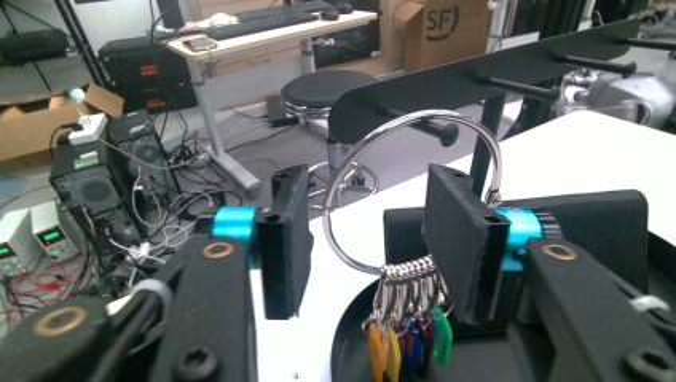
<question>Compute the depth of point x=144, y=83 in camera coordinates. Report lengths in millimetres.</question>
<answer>2262 mm</answer>
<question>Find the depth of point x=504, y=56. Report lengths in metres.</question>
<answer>0.185 m</answer>
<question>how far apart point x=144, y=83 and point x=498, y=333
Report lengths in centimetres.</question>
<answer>257.5 cm</answer>
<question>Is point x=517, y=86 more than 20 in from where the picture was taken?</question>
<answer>no</answer>
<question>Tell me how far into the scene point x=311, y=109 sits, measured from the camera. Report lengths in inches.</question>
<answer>39.5 in</answer>
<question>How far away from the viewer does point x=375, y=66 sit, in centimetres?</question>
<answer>265.4 cm</answer>
